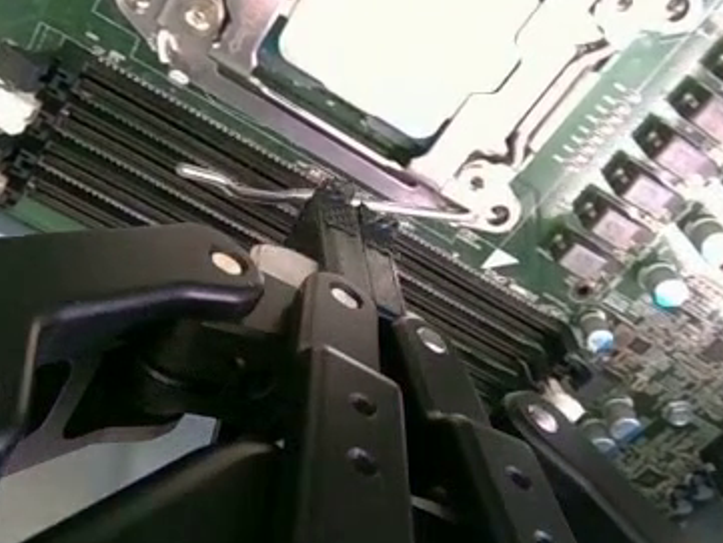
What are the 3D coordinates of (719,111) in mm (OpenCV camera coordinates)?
(74, -33, 174)

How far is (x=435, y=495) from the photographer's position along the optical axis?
0.097 metres

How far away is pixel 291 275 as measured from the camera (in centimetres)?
12.9

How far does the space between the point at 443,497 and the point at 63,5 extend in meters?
0.126

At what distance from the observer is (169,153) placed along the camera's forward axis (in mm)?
176

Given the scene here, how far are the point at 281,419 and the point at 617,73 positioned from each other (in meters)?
0.119

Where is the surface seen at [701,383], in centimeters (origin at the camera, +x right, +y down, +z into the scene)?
(9.1, 3.0, 22.4)

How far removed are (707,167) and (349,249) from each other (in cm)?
9.2

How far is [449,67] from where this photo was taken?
165 mm

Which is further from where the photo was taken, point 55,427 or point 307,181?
point 307,181

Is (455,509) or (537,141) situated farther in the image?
(537,141)

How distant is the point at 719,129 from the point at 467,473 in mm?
117

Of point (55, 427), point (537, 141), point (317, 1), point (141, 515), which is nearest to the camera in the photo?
point (141, 515)

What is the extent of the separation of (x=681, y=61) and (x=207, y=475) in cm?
14.2

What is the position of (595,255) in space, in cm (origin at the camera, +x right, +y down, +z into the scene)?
(5.4, -0.4, 19.1)

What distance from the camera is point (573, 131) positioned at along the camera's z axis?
18.1 centimetres

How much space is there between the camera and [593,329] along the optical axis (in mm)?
202

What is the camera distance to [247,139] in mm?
178

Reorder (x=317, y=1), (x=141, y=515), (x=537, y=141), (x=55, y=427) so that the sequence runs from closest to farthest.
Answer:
(x=141, y=515) → (x=55, y=427) → (x=317, y=1) → (x=537, y=141)

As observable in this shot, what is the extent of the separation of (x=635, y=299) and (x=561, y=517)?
127 millimetres

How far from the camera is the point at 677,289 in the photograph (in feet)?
0.641

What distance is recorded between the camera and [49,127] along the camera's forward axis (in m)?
0.163
